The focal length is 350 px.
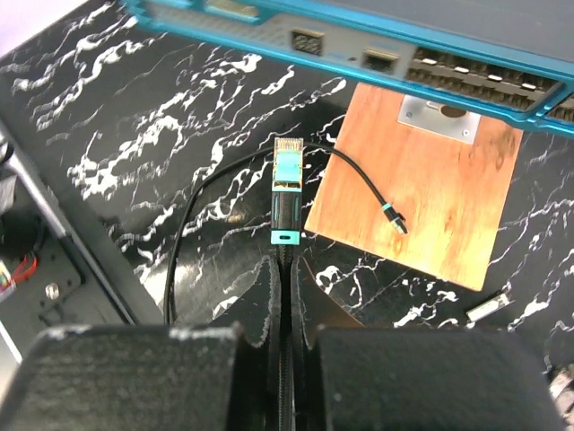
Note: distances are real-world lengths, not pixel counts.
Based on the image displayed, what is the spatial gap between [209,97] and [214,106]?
0.016m

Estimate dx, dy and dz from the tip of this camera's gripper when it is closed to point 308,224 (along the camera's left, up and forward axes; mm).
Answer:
(-23, 12, 283)

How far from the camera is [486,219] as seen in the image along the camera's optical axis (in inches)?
16.76

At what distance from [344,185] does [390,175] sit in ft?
0.193

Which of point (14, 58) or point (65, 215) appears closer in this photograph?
point (65, 215)

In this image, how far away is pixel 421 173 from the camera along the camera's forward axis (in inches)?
17.25

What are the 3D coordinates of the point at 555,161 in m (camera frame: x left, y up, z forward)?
(-0.343, 0.075, 0.449)

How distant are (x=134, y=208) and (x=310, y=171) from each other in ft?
0.768

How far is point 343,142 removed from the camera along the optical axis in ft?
1.476

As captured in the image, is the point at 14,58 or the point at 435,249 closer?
the point at 435,249

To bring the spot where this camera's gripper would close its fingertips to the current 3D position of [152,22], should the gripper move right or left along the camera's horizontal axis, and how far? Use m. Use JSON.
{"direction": "left", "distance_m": 0.073}

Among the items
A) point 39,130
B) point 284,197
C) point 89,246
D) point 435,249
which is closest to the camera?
point 284,197

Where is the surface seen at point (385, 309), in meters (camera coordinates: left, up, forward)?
(-0.114, -0.108, 0.422)

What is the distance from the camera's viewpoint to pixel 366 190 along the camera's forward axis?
437mm

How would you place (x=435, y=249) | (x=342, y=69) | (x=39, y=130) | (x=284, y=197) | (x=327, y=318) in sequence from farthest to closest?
(x=39, y=130), (x=435, y=249), (x=342, y=69), (x=284, y=197), (x=327, y=318)

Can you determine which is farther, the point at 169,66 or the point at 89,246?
the point at 169,66

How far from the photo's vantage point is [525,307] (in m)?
0.416

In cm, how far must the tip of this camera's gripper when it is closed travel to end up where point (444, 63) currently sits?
11.1

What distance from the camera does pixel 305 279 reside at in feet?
0.375

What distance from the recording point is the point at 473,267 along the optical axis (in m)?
0.416

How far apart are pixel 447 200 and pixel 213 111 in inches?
12.85

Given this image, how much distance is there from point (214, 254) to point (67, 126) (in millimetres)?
278

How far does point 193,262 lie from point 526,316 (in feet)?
1.343

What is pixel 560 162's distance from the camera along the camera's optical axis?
1.472 feet

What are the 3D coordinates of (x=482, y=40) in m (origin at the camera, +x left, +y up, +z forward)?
(-0.074, 0.069, 0.135)

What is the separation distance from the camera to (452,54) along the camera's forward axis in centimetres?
14.6

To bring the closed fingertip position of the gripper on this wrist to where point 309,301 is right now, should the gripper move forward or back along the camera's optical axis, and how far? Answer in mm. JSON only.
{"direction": "back", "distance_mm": 53}
